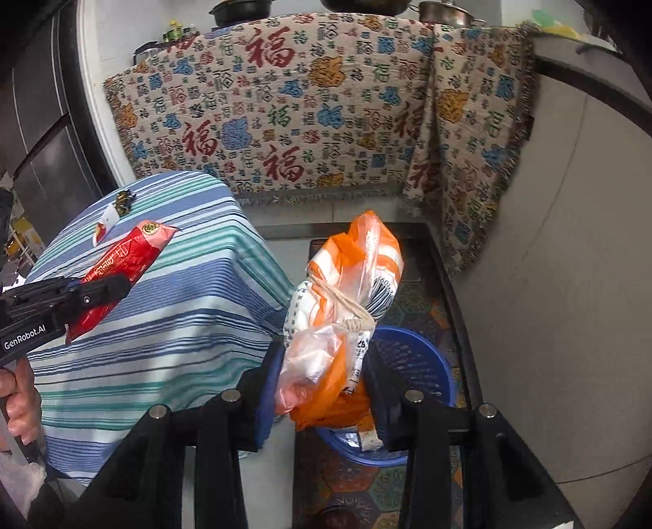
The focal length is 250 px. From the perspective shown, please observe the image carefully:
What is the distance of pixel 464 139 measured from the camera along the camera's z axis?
394 millimetres

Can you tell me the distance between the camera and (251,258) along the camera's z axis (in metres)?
0.344

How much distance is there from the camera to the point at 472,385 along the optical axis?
510 millimetres

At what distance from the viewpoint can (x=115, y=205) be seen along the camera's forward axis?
369 mm

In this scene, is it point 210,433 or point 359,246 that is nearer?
point 210,433

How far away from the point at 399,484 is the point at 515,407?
31.1cm

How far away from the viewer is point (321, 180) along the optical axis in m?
0.691

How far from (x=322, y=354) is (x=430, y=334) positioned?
665mm

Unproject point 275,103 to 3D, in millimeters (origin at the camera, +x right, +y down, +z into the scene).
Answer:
(-118, -449, 506)

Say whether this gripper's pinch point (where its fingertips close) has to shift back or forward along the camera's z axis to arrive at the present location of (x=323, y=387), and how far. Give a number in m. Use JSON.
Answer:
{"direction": "back", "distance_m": 0.038}

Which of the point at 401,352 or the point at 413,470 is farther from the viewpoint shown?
the point at 401,352

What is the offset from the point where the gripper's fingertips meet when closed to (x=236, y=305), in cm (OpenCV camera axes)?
(-10.6, -0.6, 16.2)

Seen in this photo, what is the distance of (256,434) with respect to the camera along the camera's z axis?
62 mm

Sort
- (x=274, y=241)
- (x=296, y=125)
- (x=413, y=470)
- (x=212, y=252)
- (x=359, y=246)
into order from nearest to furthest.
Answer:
(x=413, y=470)
(x=359, y=246)
(x=212, y=252)
(x=296, y=125)
(x=274, y=241)

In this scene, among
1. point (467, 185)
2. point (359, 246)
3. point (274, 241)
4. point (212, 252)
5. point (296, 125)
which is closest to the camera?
point (359, 246)

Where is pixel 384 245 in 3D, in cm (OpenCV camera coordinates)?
(3.2, -1.8, 12.3)

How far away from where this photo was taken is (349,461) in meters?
0.463

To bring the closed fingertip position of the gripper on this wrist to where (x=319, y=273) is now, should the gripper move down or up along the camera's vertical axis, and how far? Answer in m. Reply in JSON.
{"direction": "up", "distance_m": 0.040}

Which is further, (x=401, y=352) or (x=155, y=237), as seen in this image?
(x=401, y=352)

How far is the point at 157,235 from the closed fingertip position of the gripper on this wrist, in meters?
0.130

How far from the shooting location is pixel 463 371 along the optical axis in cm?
58.0

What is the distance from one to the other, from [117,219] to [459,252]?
2.464 ft

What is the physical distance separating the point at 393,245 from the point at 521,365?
42.7 centimetres

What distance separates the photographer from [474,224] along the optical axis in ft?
1.497

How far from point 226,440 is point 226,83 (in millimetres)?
697

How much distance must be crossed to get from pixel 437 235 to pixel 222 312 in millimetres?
667

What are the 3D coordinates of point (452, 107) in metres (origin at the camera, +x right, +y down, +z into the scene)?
(0.284, -0.379, 0.391)
